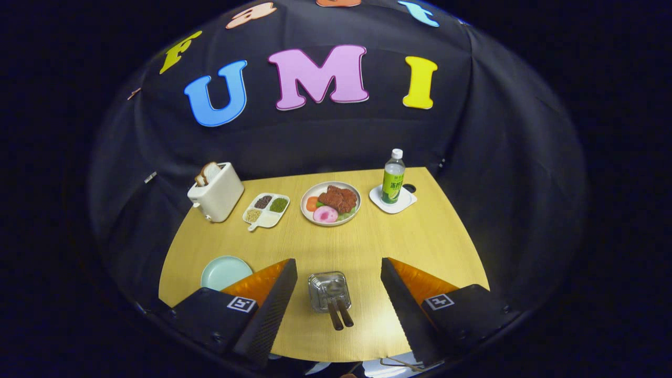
**Question:** The white coaster at (404, 199) or point (360, 321), farther from camera?
**Answer:** white coaster at (404, 199)

**Question:** Figure out the depth difference between the divided snack dish at (266, 210) and the closer wooden table at (445, 247)
Measure in inches.
**Answer:** 6.6

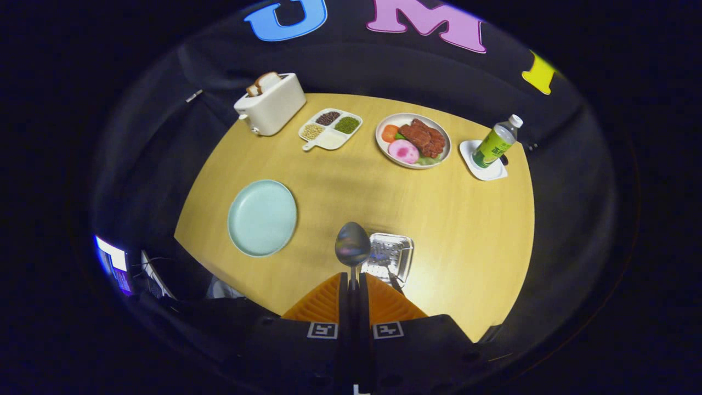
**Question:** Point (312, 139) or point (467, 220), farther from camera?
**Answer:** point (312, 139)

